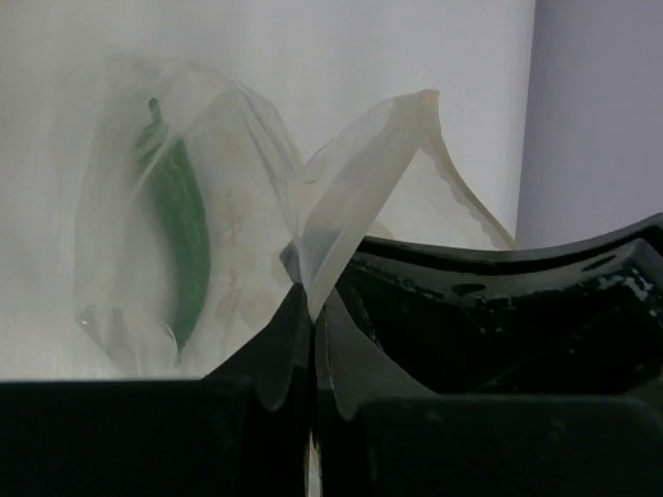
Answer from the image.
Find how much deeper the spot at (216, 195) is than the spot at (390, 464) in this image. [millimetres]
approximately 319 millimetres

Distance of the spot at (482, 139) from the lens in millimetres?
approximately 648 millimetres

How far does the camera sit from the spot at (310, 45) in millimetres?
approximately 422 millimetres

